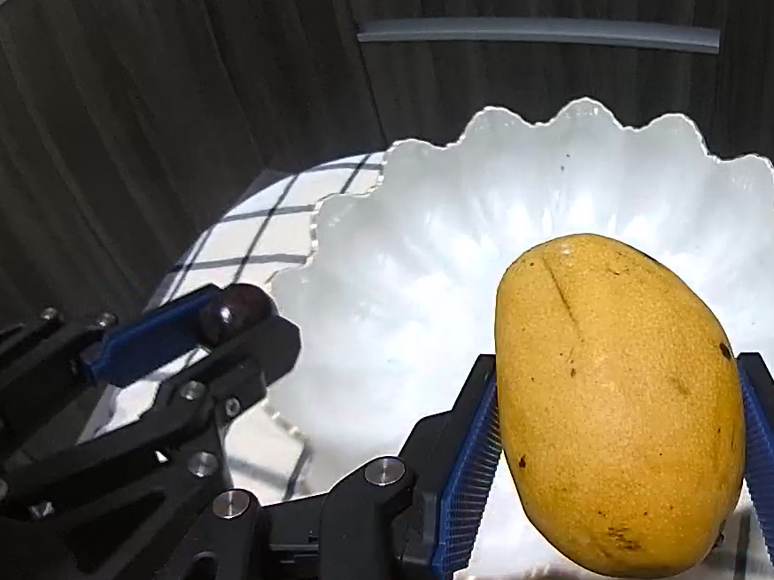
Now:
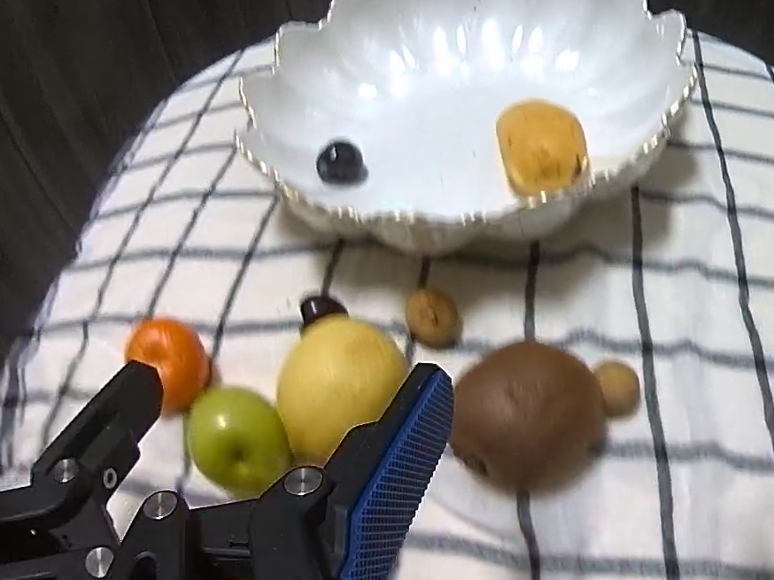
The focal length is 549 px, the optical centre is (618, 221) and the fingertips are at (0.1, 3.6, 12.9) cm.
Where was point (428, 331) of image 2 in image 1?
out of view
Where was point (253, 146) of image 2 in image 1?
[280, 394]
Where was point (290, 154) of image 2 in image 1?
[330, 384]
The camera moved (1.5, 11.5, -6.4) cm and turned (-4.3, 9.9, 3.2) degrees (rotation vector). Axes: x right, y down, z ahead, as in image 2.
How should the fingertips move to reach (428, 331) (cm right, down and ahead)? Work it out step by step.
Same point in image 1: out of view, so can't triangulate
Depth ≈ 23.8 cm
Right of the camera ≈ -8.8 cm
Down from the camera ≈ 5.1 cm
From the fingertips = (right, down, depth) - fingertips = (-8.8, 5.1, 23.8) - (0.1, 3.6, 12.9) = (-8.9, 1.5, 10.9) cm
If I closed now, would that point be between the fingertips? no
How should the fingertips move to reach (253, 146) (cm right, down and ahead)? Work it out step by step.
Same point in image 1: (280, 394)
Lens distortion: too large to triangulate
Depth ≈ 24.8 cm
Right of the camera ≈ -19.9 cm
Down from the camera ≈ -4.1 cm
From the fingertips = (right, down, depth) - fingertips = (-19.9, -4.1, 24.8) - (0.1, 3.6, 12.9) = (-20.0, -7.7, 11.9) cm
If I closed now, would that point be between the fingertips? no
